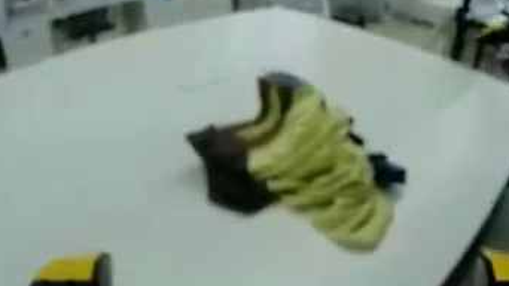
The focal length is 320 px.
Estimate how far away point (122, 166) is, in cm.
41.8
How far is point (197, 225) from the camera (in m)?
0.34
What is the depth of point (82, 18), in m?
2.56
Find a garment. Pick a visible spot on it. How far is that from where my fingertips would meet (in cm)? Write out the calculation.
Where the fingertips would meet: at (284, 248), depth ≈ 12.4 cm
Garment: at (299, 167), depth ≈ 38.1 cm
Ahead = object depth − fingertip depth = 38.1 − 12.4 = 25.7 cm
Right of the fingertips ≈ 1.3 cm
Down from the fingertips ≈ 0.0 cm
Distance = √(ahead² + right² + down²) = √(25.7² + 1.3² + 0.0²) = 25.7 cm
